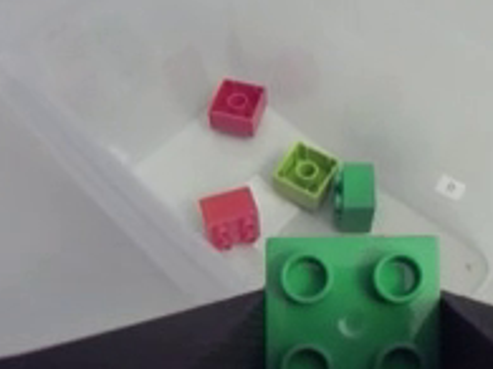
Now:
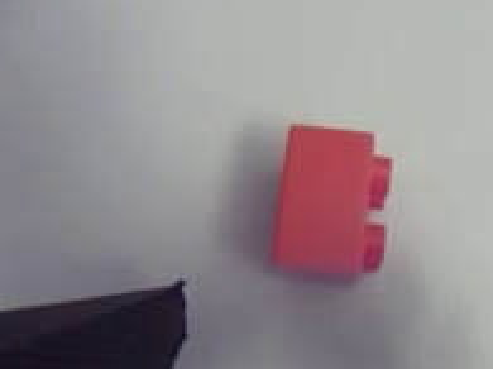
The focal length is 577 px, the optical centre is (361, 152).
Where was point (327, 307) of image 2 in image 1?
out of view
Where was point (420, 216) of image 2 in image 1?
out of view
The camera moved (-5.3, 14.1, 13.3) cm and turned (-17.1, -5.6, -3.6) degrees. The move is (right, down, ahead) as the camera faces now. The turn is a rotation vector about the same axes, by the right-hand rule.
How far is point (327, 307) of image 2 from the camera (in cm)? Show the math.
In image 1: out of view, so can't triangulate
Depth ≈ 14.5 cm
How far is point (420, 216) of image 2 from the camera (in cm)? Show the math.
In image 1: out of view, so can't triangulate
Depth ≈ 15.3 cm
